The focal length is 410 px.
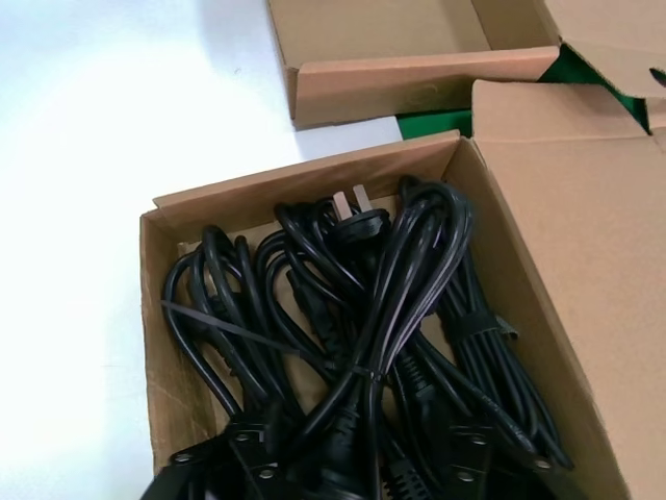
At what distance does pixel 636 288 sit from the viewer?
22.7cm

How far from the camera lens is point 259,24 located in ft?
1.065

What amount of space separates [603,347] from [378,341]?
0.388 feet

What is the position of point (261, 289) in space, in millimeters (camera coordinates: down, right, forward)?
(21, -42, 233)

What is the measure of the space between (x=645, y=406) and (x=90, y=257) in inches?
12.63

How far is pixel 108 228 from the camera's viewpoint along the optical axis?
0.265 meters

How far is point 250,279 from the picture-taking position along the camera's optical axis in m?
0.215

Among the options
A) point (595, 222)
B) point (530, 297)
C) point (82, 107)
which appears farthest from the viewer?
point (82, 107)

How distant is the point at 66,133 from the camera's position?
0.286m

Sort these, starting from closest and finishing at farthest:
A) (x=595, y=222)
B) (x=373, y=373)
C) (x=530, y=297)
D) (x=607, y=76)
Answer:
1. (x=373, y=373)
2. (x=530, y=297)
3. (x=595, y=222)
4. (x=607, y=76)

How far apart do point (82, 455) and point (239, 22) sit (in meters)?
0.320

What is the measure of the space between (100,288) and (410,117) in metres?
0.242

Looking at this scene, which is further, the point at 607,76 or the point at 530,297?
the point at 607,76

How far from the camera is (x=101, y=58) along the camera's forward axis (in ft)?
1.008

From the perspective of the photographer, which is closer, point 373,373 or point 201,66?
point 373,373

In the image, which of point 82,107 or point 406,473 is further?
point 82,107

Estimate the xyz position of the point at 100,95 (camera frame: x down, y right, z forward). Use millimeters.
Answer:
(-116, -173, 297)

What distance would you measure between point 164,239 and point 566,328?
0.220 metres

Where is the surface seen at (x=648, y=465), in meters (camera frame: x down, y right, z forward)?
(0.096, 0.142, 0.183)

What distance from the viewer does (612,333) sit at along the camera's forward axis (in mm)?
208

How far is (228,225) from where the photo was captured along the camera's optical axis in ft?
0.819

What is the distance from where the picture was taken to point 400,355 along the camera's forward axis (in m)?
0.218

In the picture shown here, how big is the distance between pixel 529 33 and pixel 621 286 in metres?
0.191
